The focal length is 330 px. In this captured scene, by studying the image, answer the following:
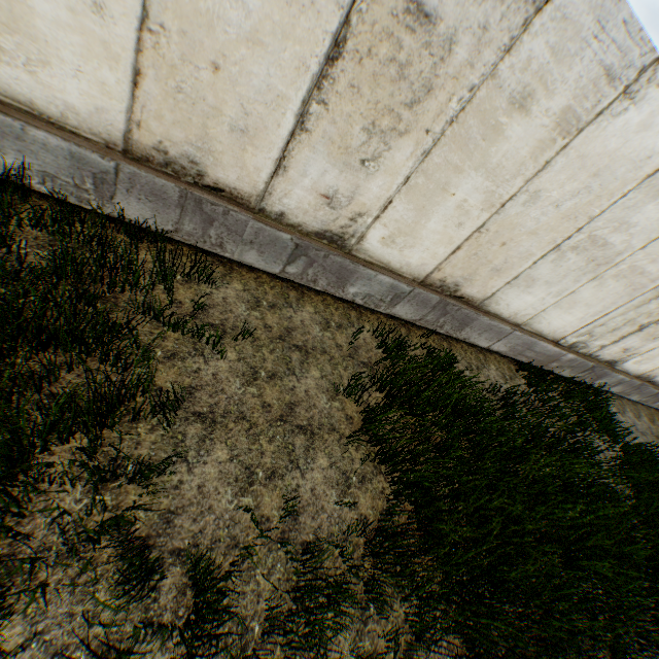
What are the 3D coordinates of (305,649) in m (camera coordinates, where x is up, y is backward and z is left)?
(-2.05, -2.12, 0.16)

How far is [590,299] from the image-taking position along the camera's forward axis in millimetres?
5398

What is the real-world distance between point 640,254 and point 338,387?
15.5ft

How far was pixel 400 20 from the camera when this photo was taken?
2.44 m

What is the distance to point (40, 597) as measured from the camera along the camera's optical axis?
1.84m

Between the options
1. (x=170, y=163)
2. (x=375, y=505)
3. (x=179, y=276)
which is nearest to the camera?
(x=170, y=163)

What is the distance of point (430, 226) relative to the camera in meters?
3.93

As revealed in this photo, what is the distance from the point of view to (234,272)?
13.5 ft

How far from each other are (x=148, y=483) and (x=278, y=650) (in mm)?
1454

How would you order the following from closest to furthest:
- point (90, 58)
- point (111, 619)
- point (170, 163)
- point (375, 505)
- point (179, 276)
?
point (111, 619) → point (90, 58) → point (170, 163) → point (375, 505) → point (179, 276)

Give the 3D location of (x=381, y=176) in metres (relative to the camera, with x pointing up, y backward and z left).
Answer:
(1.57, -3.38, -0.53)

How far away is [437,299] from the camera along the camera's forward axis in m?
4.95

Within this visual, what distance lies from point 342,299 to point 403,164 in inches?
84.2

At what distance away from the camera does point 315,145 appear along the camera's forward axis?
3076 mm

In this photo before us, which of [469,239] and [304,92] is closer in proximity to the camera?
[304,92]

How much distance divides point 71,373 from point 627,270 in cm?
698

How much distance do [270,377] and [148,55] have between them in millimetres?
2845

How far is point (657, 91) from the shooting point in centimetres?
300

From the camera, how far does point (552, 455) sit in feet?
17.5

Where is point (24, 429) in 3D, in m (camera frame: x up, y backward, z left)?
(-0.58, -1.91, 1.77)

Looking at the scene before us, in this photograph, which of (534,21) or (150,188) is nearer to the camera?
(534,21)

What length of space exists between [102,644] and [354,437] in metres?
2.43

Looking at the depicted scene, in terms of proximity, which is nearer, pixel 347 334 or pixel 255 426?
pixel 255 426
